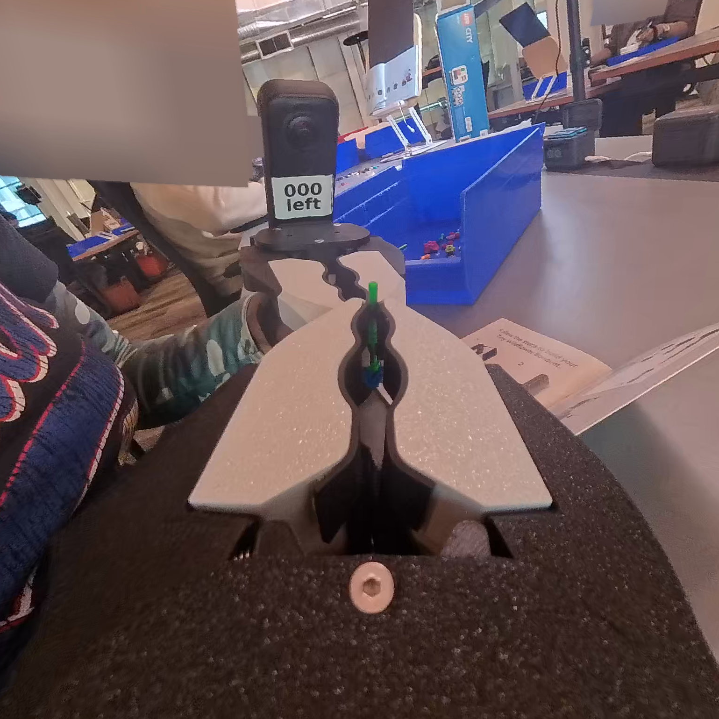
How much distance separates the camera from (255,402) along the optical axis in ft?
0.284

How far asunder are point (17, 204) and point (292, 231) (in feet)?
20.543

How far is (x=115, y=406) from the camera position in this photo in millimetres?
260

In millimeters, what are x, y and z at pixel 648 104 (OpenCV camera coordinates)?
(1510, -1330, 1769)

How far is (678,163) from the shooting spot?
44.1 cm

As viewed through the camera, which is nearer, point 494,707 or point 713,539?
point 494,707

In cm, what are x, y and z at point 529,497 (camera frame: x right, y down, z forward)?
(3.0, 2.4, 6.6)

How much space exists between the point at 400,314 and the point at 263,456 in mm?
60

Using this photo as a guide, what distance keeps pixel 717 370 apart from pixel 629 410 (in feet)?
0.182

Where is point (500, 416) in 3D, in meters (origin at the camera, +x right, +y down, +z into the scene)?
(0.031, 0.012, 0.081)

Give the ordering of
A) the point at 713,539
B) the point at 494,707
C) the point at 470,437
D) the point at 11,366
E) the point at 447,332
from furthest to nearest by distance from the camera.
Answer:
the point at 11,366, the point at 713,539, the point at 447,332, the point at 470,437, the point at 494,707

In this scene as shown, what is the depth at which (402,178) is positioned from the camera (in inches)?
21.86

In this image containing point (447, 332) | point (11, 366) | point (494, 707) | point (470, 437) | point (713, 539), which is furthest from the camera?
point (11, 366)

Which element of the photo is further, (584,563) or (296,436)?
(296,436)

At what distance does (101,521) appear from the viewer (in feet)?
0.215

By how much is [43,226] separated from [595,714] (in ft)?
16.702

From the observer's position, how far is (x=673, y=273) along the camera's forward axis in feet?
0.895

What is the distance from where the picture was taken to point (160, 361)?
36.5 cm

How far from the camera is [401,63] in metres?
1.071

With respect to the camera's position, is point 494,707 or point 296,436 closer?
point 494,707

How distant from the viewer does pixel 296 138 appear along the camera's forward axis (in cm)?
20.9

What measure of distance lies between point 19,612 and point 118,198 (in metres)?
1.030
